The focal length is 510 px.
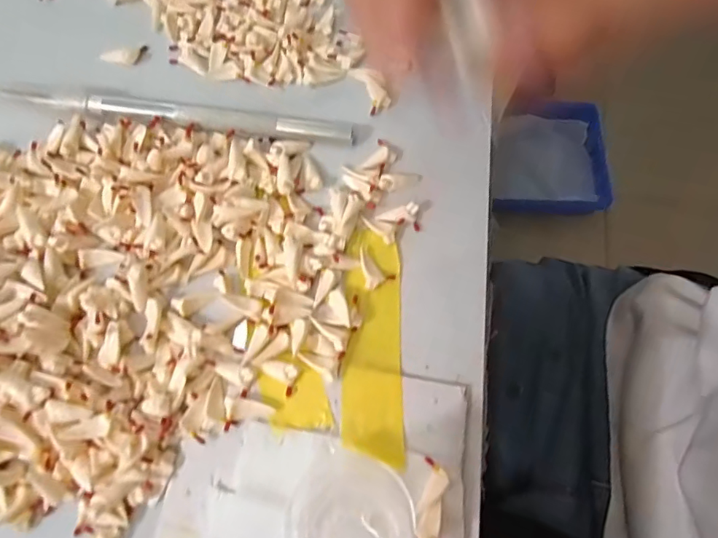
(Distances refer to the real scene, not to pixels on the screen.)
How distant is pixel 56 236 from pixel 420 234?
0.129 m

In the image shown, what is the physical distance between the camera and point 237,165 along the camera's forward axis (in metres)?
0.190

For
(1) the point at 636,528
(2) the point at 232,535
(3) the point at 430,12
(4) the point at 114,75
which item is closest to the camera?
(3) the point at 430,12

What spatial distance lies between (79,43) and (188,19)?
0.156ft

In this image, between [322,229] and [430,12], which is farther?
[322,229]

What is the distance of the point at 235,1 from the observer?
219 millimetres

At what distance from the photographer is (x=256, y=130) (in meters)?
0.197

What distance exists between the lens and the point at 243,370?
0.545 feet

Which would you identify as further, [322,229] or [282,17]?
[282,17]

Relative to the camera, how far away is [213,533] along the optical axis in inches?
6.03

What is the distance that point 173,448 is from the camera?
0.162 m

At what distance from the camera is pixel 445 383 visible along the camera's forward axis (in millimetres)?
173

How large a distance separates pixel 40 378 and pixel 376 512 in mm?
112

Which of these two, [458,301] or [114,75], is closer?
[458,301]

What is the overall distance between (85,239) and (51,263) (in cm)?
1.4

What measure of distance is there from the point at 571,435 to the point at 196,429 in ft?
0.808

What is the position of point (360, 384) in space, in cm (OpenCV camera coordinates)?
(0.0, 3.8, 17.1)

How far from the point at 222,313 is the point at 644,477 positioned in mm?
247

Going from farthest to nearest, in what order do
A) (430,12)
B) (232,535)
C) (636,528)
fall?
(636,528), (232,535), (430,12)

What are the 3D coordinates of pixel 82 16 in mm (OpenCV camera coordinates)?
(-119, -109, 219)

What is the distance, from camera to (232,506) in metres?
0.155

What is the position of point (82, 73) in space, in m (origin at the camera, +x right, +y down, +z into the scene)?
(-0.115, -0.081, 0.210)

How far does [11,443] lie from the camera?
0.503 feet
